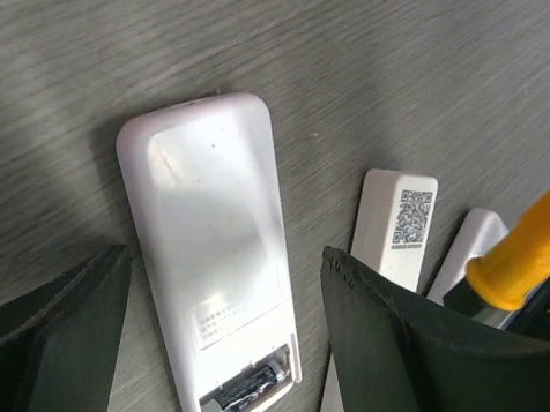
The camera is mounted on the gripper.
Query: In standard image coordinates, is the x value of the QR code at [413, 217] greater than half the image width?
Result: Yes.
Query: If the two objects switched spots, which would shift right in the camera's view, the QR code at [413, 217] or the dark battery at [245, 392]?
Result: The dark battery.
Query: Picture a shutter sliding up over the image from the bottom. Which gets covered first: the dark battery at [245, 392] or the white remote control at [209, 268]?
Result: The dark battery.
